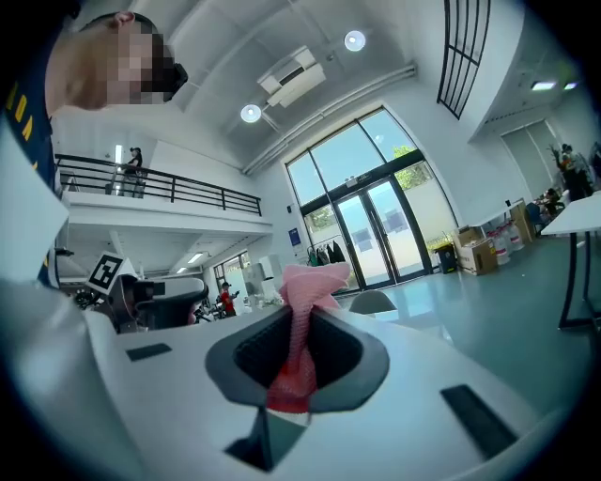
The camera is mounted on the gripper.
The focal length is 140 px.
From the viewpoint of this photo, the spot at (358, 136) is 3.355 m away.
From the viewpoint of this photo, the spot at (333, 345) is 0.071 m away.
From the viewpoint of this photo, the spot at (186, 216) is 2.412 m away.
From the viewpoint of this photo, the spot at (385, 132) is 2.964 m away.
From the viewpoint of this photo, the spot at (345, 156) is 3.571 m away.
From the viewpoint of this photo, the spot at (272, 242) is 4.420 m away.
